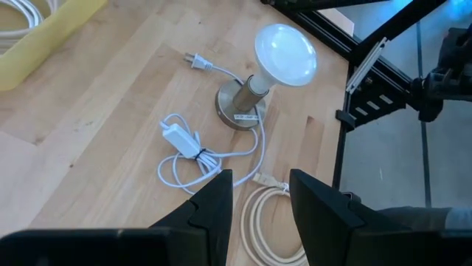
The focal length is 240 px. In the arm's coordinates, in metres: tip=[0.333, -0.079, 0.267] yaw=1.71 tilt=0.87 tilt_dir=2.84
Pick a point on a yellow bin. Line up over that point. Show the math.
Yellow bin: pixel (25, 56)
Going straight down, the gripper lands at: (157, 220)
Gap right in the picture ~ -0.192 m
Gap up in the picture ~ 0.185 m
Picture right, in the arm's axes = (cos(yaw), sin(yaw)) = (cos(1.71), sin(1.71)) = (-0.139, 0.990)
Picture up, in the arm's axes = (-sin(yaw), cos(yaw)) = (-0.990, -0.139)
Move = gap right * picture right + gap up * picture up = -0.192 * (-0.139, 0.990) + 0.185 * (-0.990, -0.139) = (-0.156, -0.216) m
Target = tip + move = (0.333, -0.079) + (-0.156, -0.216) = (0.177, -0.295) m
Length of the move = sqrt((-0.156)**2 + (-0.216)**2) = 0.266 m
Lined up to begin with (within 0.02 m)? 0.266 >= 0.02, so no
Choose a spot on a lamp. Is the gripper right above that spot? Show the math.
Lamp: pixel (285, 54)
Going straight down, the gripper lands at: (157, 220)
Gap right in the picture ~ 0.106 m
Gap up in the picture ~ 0.194 m
Picture right, in the arm's axes = (cos(yaw), sin(yaw)) = (cos(1.71), sin(1.71)) = (-0.139, 0.990)
Picture up, in the arm's axes = (-sin(yaw), cos(yaw)) = (-0.990, -0.139)
Move = gap right * picture right + gap up * picture up = 0.106 * (-0.139, 0.990) + 0.194 * (-0.990, -0.139) = (-0.207, 0.078) m
Target = tip + move = (0.333, -0.079) + (-0.207, 0.078) = (0.126, -0.001) m
Length of the move = sqrt((-0.207)**2 + 0.078**2) = 0.221 m
Lined up (within 0.02 m)? 0.221 >= 0.02, so no
